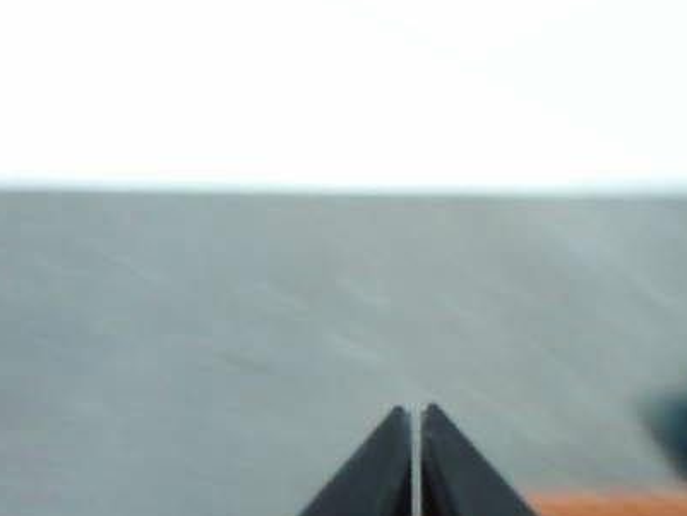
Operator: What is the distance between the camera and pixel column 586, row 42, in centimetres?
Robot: 76.2 cm.
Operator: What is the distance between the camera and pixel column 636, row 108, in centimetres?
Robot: 80.9 cm.
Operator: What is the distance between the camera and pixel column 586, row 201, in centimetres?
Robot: 82.0 cm.
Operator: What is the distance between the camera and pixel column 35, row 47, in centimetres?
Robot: 72.1 cm.
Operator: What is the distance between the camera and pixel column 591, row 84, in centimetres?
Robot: 78.9 cm.
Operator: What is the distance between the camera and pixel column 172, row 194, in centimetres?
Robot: 78.8 cm.
